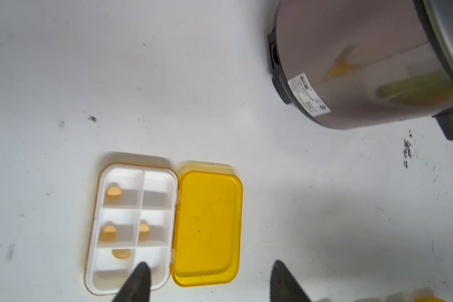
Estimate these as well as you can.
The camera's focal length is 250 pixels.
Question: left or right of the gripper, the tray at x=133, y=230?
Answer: Should be left.

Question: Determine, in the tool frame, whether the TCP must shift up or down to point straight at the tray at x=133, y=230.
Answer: You'd move down.

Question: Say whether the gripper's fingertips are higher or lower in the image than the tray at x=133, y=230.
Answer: The gripper's fingertips are lower in the image.

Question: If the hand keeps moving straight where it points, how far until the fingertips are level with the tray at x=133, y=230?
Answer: 3.8 inches in the pointing direction.

